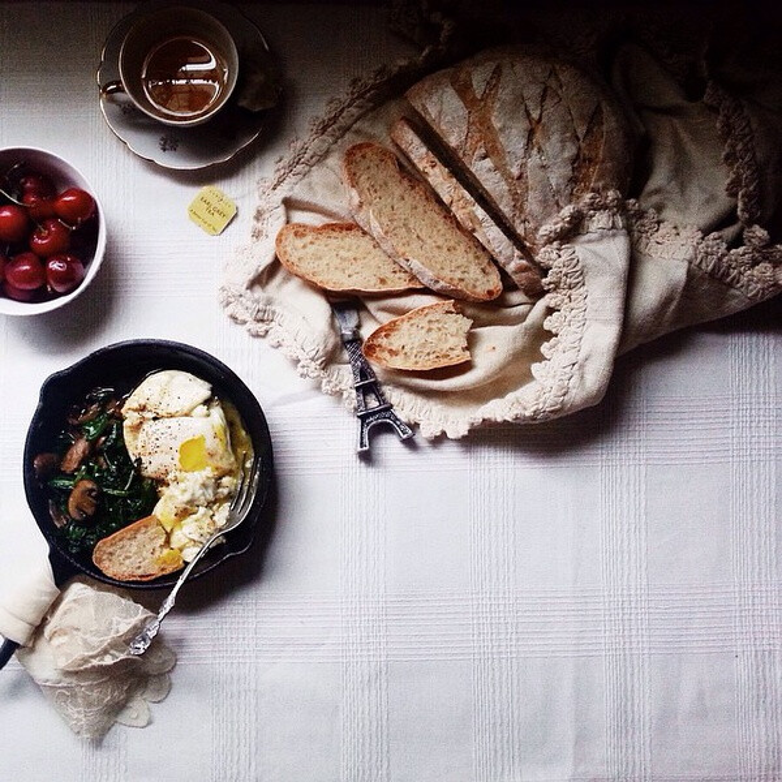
measured depth of the sliced bread @ (465, 207) - 95.6 cm
the linen cloth with lace trim @ (97, 660) distance from lens - 95.0 cm
the rustic bread loaf @ (527, 133) to the eiffel tower figurine @ (365, 379) straight line - 21.3 cm
lens-to-silver fork distance - 95.4 cm
